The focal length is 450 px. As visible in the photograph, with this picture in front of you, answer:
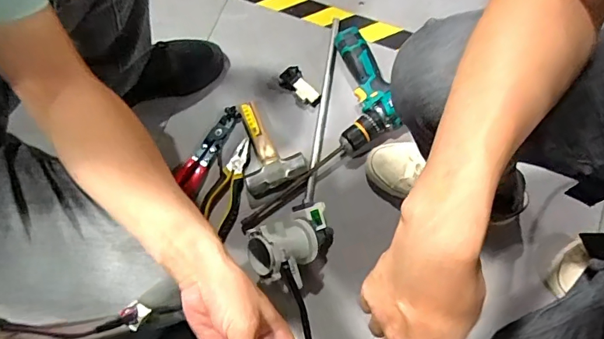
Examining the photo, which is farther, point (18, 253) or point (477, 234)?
point (18, 253)

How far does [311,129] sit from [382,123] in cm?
14.4

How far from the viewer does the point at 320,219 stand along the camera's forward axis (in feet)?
2.440

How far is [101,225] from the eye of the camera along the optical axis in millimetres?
481

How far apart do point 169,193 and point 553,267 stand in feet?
2.143

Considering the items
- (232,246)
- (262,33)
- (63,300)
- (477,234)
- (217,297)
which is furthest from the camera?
(262,33)

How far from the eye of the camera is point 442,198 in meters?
0.294

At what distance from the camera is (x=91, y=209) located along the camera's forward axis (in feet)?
1.614

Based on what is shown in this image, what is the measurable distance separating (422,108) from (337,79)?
0.476 m

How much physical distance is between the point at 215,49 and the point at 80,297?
529 mm

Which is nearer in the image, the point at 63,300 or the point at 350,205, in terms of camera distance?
the point at 63,300

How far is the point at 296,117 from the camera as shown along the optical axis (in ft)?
2.798

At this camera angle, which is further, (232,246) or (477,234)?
(232,246)

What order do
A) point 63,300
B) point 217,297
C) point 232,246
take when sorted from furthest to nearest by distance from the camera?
point 232,246 → point 63,300 → point 217,297

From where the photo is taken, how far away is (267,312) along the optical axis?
0.390m

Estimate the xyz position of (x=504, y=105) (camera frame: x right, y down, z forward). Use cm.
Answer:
(13.5, -4.3, 30.1)

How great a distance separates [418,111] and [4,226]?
43.7cm

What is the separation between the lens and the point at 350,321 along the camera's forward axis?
2.446ft

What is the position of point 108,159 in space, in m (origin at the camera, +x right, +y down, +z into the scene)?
(-0.190, -0.010, 0.442)

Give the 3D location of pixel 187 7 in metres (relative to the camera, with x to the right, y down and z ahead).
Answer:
(-0.226, -0.319, 0.886)

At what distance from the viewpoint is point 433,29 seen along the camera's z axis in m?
0.401

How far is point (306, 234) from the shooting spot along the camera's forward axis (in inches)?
28.65

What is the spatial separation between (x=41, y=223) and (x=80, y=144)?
10.8 centimetres
